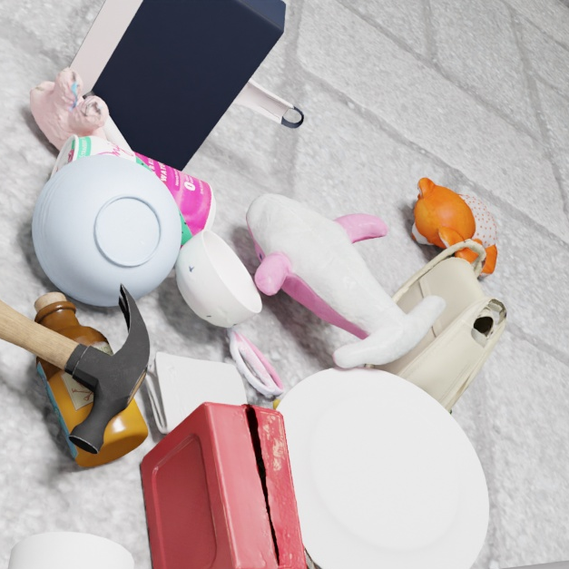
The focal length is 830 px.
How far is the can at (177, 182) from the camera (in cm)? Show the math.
Edges: (65, 143), (210, 224)
Actual size ≈ 17.8 cm
Apparent size = √((210 - 65)² + (224 - 143)²) = 166 px
Depth = focal length · actual size / apparent size = 830 · 17.8 / 166 = 89.0 cm
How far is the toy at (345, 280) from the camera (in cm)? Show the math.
Edges: (256, 198), (411, 350)
Actual size ≈ 25.0 cm
Apparent size = √((411 - 256)² + (350 - 198)²) = 217 px
Depth = focal length · actual size / apparent size = 830 · 25.0 / 217 = 95.6 cm
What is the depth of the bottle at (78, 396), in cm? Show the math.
Edges: (43, 294), (117, 459)
Actual size ≈ 16.0 cm
Apparent size = √((117 - 43)² + (459 - 294)²) = 181 px
Depth = focal length · actual size / apparent size = 830 · 16.0 / 181 = 73.4 cm
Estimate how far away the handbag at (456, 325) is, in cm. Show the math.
Edges: (484, 248), (408, 381)
Actual size ≈ 18.6 cm
Apparent size = √((484 - 408)² + (381 - 248)²) = 153 px
Depth = focal length · actual size / apparent size = 830 · 18.6 / 153 = 100.9 cm
